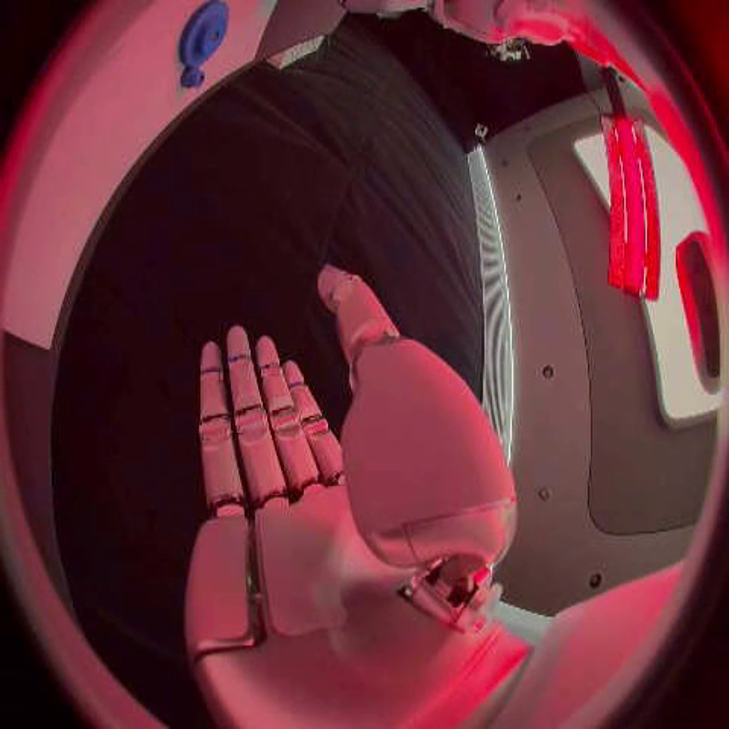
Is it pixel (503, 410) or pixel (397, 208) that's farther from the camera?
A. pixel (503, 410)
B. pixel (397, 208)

A

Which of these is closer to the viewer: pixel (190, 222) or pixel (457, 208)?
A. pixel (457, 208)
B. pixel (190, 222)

B

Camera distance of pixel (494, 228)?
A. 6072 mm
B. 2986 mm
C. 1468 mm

C

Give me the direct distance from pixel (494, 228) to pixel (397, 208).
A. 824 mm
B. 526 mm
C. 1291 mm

C

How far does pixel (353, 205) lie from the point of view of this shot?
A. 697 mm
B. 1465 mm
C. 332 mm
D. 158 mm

A

